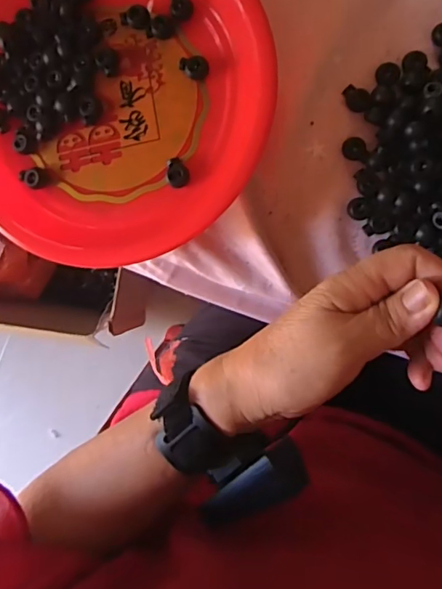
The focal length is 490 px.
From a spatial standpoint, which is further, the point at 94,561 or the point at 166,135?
the point at 166,135

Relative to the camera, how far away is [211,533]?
12.98 inches

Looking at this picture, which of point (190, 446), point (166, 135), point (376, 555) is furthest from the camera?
point (166, 135)

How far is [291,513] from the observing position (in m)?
0.35

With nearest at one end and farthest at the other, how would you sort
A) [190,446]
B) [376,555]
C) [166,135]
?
[190,446] → [376,555] → [166,135]

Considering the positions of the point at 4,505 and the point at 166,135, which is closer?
the point at 4,505

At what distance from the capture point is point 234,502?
0.33 metres

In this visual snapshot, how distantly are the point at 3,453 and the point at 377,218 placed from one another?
35.03 inches

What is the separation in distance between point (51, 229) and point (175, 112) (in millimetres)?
133

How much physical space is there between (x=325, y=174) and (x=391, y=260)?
0.462 ft

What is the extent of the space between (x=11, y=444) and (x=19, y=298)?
30.6 centimetres

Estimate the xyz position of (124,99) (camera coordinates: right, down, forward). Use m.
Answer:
(-0.076, -0.155, 0.368)

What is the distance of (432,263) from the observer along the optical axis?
0.878 feet

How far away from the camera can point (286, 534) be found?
334 millimetres

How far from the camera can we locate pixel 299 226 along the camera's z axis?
15.64 inches

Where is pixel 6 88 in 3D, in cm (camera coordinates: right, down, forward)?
(-17.5, -16.8, 37.5)

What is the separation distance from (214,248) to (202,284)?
4.5cm

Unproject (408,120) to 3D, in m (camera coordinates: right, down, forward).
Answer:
(0.138, -0.129, 0.353)

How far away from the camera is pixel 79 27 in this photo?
0.36 m

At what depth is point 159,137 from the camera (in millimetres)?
368

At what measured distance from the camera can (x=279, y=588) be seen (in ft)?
1.01

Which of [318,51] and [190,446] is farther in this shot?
[318,51]

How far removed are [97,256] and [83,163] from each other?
0.08m
